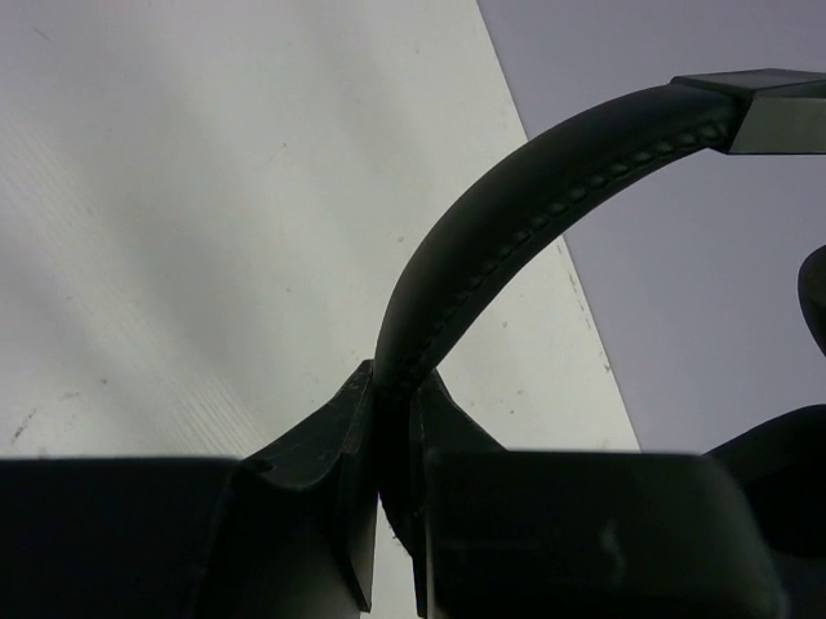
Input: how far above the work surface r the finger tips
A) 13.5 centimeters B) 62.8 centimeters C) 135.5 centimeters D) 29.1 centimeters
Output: D
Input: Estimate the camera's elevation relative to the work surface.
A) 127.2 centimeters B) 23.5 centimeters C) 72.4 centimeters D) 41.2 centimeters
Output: D
